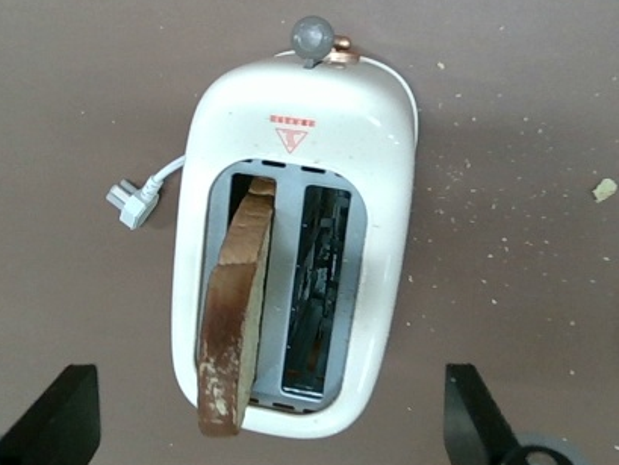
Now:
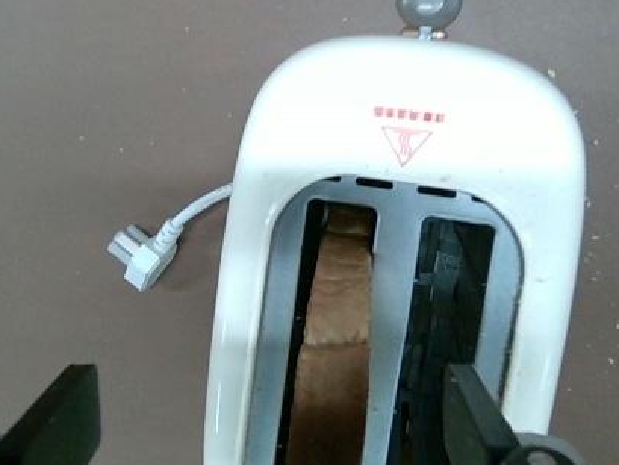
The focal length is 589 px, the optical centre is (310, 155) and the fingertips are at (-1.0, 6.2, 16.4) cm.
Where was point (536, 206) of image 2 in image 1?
[373, 180]
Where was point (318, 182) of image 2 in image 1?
[237, 163]
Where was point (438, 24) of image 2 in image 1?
[317, 57]
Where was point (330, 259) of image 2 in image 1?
[244, 212]
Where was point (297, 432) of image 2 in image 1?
[206, 310]
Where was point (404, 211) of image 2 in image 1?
[293, 181]
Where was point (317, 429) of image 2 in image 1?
[217, 308]
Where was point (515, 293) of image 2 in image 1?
[362, 234]
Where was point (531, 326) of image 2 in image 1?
[372, 255]
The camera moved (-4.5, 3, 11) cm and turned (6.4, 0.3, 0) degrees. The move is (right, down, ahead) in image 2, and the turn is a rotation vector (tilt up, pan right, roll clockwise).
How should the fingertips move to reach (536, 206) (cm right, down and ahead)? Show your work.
In image 1: (373, 180)
Lens distortion: small
Corrected for the turn = (373, 180) rotated by (-6.4, -0.3, 0) degrees = (371, 246)
Shift in x = 371 - 536 = -165 px
Pixels from centre = 371 - 310 = 61 px
Depth = (focal length · move right - pixels from centre · move ahead) / shift = (589 · (-4.5) - 61 · 11) / (-165) = (-2650.5 - 671) / (-165) = -3321.5 / (-165) = 20.1 cm
Right of the camera = (x - centre x) · depth / focal length = (536 - 310) · 20.1 / 589 = 7.7 cm
Down from the camera = (y - centre y) · depth / focal length = (206 - 155) · 20.1 / 589 = 1.7 cm
Offset = (right, down, depth) - fingertips = (7.7, 1.7, 20.1) - (-1.0, 6.2, 16.4) = (8.7, -4.5, 3.7) cm
If I closed now, would that point be between the fingertips? no
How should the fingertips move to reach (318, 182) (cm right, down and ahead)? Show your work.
In image 1: (237, 163)
Lens distortion: small
Corrected for the turn = (237, 163) rotated by (-6.4, -0.3, 0) degrees = (233, 229)
Shift in x = 233 - 318 = -85 px
Pixels from centre = 233 - 310 = -77 px
Depth = (focal length · move right - pixels from centre · move ahead) / shift = (589 · (-4.5) - (-77) · 11) / (-85) = (-2650.5 - (-847)) / (-85) = -1803.5 / (-85) = 21.2 cm
Right of the camera = (x - centre x) · depth / focal length = (318 - 310) · 21.2 / 589 = 0.3 cm
Down from the camera = (y - centre y) · depth / focal length = (182 - 155) · 21.2 / 589 = 1.0 cm
Offset = (right, down, depth) - fingertips = (0.3, 1.0, 21.2) - (-1.0, 6.2, 16.4) = (1.3, -5.2, 4.8) cm
If I closed now, would that point be between the fingertips? no
